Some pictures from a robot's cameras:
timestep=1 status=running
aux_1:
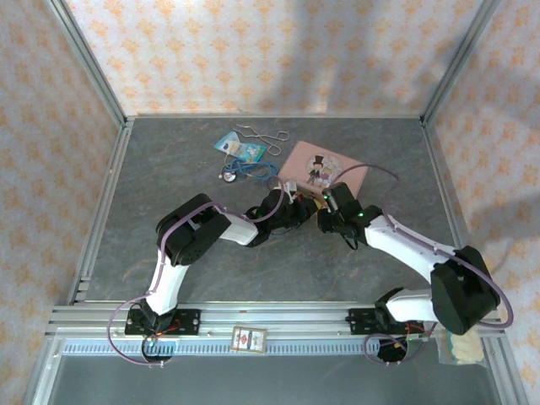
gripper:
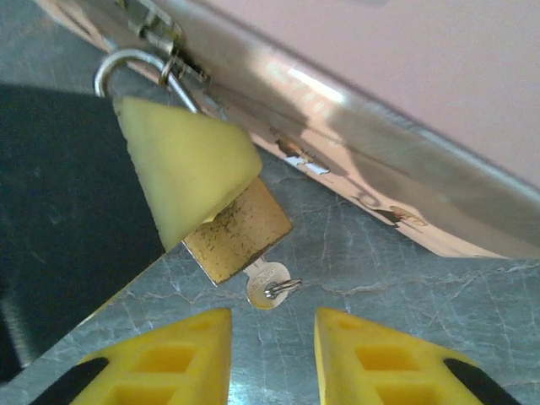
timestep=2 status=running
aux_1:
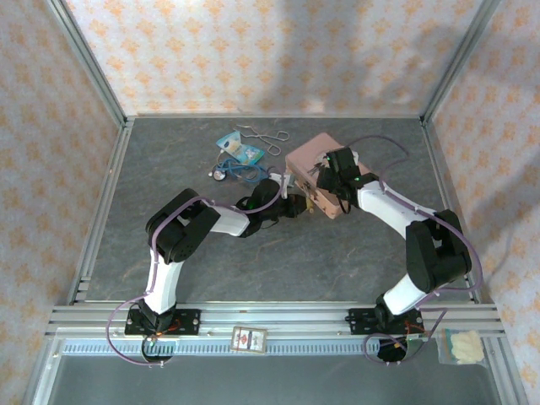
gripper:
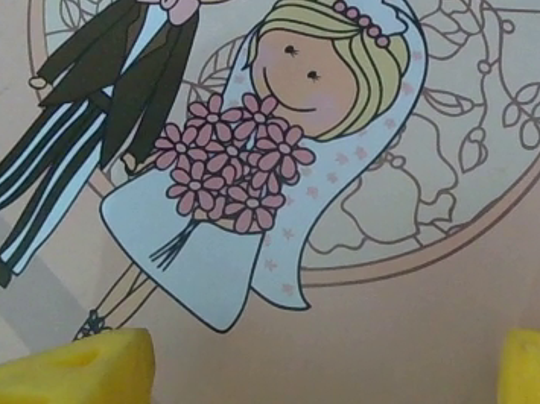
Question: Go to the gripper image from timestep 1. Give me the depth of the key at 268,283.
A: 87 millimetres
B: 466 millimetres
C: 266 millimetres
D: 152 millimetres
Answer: D

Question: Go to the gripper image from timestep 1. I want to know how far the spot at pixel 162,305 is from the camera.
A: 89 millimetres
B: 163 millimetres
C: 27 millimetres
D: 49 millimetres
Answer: B

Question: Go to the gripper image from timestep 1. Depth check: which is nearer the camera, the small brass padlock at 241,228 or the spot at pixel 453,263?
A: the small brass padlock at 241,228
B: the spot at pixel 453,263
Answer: A

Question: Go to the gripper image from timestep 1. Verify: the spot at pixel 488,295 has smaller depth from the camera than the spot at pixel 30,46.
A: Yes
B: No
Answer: A

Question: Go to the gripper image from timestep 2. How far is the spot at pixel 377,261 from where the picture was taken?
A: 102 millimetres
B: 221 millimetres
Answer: A

